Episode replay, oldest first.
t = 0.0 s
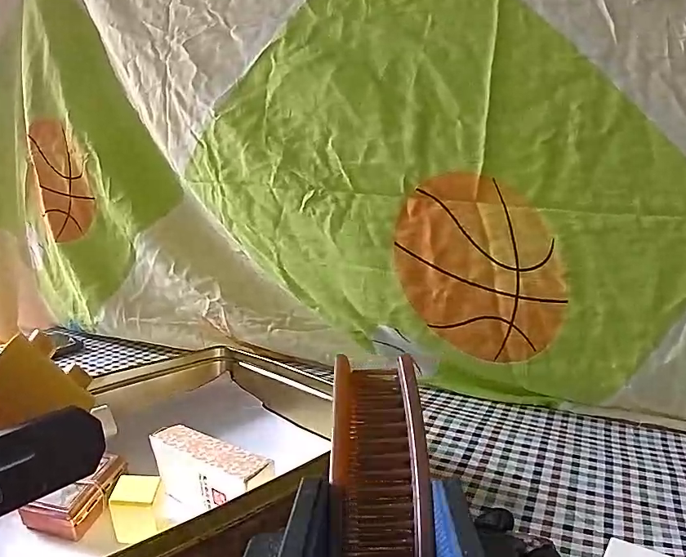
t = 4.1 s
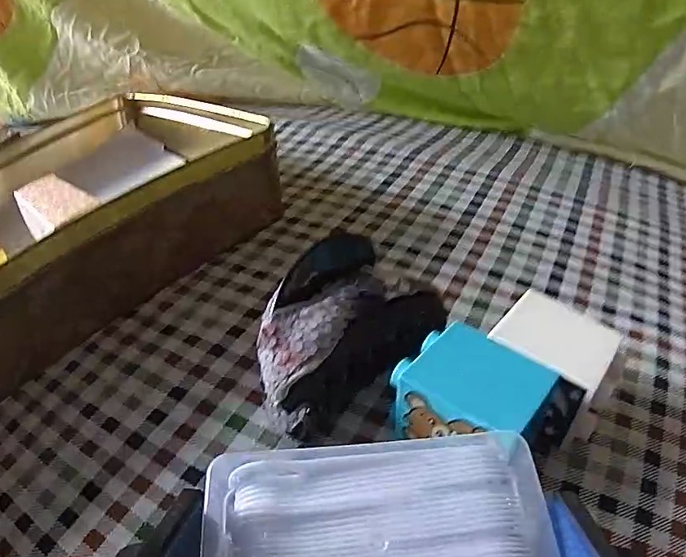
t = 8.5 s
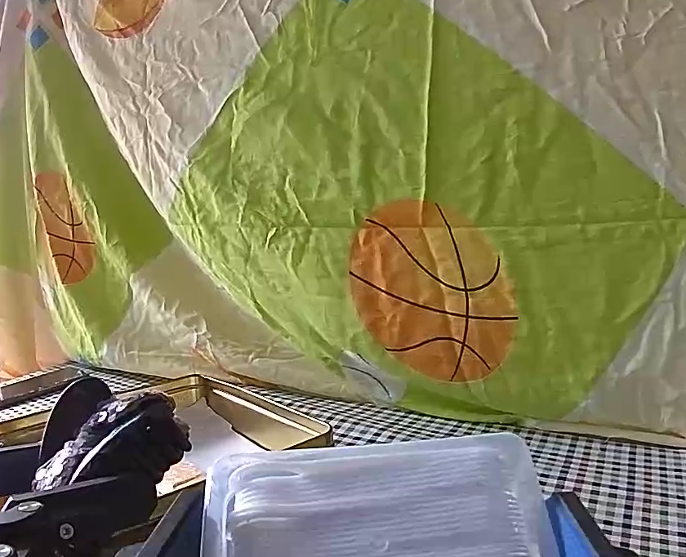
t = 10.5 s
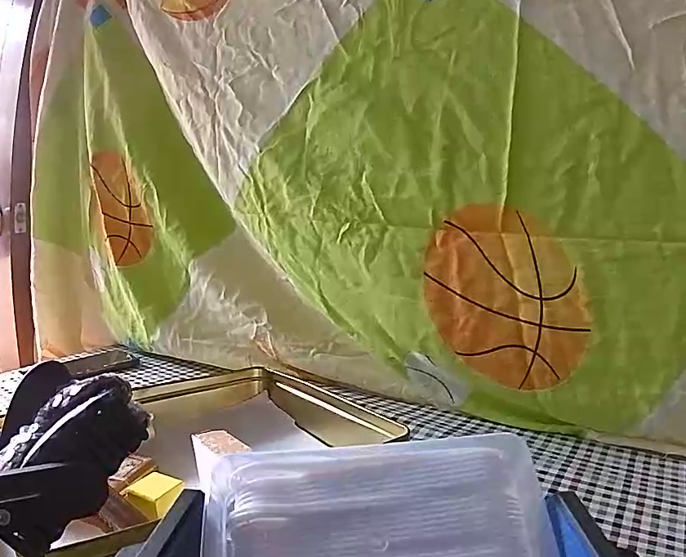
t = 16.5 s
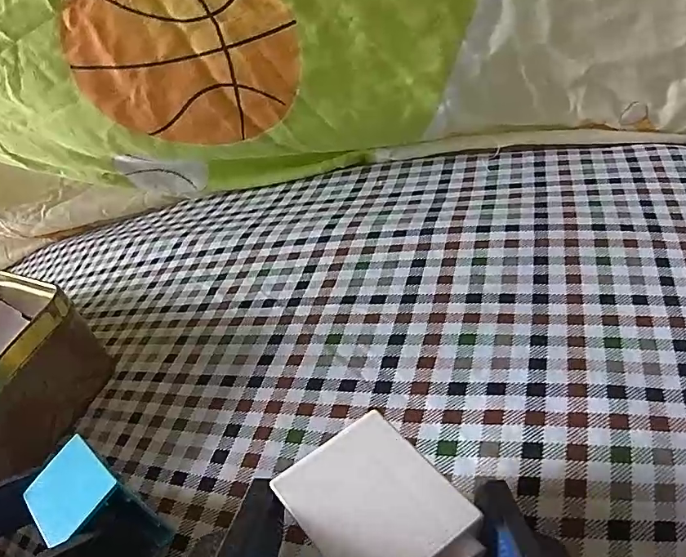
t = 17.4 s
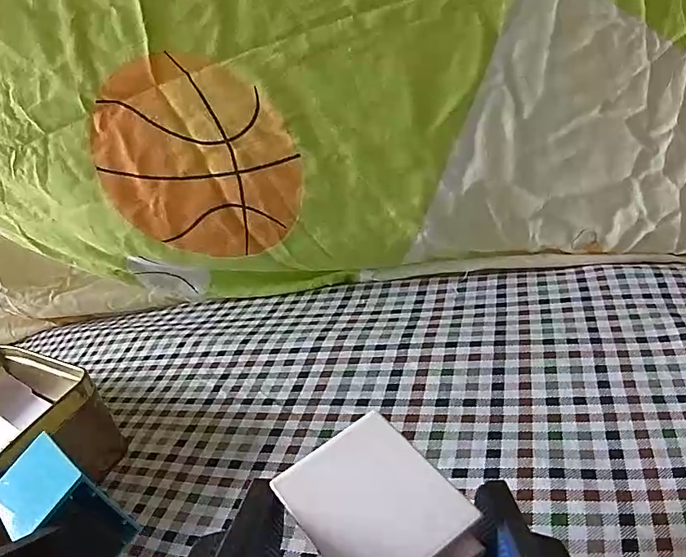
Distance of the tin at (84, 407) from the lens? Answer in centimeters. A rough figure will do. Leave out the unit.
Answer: 23
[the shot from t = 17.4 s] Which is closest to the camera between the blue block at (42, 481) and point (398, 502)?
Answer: point (398, 502)
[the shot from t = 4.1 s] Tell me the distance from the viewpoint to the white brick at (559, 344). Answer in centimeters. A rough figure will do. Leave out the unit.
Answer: 14
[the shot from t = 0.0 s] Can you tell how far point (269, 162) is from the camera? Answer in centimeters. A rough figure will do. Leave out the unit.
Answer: 46
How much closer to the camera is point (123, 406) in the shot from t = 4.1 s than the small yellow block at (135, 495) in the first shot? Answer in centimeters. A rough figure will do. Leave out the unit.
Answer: 6
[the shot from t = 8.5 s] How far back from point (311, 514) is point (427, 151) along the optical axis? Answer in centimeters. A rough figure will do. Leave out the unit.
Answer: 32
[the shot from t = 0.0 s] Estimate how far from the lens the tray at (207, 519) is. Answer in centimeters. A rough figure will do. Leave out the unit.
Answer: 19
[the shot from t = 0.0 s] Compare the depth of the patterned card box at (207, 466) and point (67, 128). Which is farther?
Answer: point (67, 128)
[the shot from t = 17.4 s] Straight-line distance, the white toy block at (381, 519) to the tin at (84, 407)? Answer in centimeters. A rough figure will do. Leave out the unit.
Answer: 20
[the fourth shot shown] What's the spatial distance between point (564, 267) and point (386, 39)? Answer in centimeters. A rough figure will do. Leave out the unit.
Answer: 27
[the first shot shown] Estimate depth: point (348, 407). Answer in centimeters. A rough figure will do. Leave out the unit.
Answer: 13
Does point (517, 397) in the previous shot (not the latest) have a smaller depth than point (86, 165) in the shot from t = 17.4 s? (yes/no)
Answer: Yes.
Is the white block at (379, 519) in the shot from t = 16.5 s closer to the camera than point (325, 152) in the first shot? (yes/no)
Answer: Yes.
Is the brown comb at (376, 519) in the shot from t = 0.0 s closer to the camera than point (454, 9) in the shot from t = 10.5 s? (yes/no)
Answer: Yes.
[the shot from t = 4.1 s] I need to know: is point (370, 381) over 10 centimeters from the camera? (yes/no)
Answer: Yes.
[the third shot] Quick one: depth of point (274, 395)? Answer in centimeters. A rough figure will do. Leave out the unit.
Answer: 54
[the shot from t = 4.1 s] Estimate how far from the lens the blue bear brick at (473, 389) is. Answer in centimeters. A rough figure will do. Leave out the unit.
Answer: 13
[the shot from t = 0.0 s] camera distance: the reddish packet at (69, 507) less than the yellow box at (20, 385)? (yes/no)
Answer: No.
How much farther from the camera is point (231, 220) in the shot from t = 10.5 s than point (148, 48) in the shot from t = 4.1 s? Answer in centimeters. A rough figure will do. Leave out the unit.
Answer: 16
